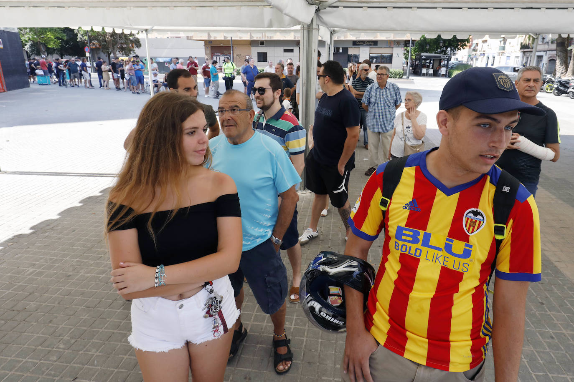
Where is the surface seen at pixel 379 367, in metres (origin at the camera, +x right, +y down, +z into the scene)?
(0.36, 0.70, 1.50)

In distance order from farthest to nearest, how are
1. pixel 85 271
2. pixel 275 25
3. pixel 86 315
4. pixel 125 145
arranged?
pixel 275 25
pixel 85 271
pixel 86 315
pixel 125 145

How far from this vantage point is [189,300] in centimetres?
172

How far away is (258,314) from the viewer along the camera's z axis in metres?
3.48

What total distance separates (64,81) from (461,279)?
3063cm

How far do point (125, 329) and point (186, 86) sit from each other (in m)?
2.40

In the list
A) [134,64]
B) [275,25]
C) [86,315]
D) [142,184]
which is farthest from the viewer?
[134,64]

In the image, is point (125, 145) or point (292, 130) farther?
point (292, 130)

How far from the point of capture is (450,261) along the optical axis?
139 centimetres

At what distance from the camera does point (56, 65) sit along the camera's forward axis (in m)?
25.7

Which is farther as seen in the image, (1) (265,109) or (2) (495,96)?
(1) (265,109)

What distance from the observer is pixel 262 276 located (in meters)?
2.62

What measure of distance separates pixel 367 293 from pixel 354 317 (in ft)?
0.46

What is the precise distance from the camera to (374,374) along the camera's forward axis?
1.51 m

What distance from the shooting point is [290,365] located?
285 centimetres

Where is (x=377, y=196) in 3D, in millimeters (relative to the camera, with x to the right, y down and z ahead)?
(376, 23, 1572)

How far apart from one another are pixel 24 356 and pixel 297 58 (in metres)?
46.1

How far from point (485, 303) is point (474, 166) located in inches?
21.6

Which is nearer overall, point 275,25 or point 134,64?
point 275,25

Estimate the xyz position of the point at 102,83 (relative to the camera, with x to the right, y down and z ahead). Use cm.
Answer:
(-1334, -780, 2755)

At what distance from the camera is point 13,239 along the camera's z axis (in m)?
4.95

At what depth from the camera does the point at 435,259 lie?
1416mm

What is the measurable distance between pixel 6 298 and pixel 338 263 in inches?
146
